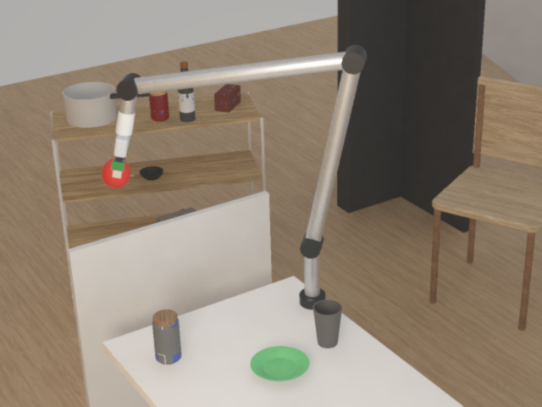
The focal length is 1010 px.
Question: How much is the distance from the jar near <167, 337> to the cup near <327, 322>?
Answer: About 0.4 m

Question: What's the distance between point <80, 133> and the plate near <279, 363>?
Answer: About 1.6 m

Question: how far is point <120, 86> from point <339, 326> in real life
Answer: About 0.8 m

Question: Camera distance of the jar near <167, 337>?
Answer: About 2.6 m

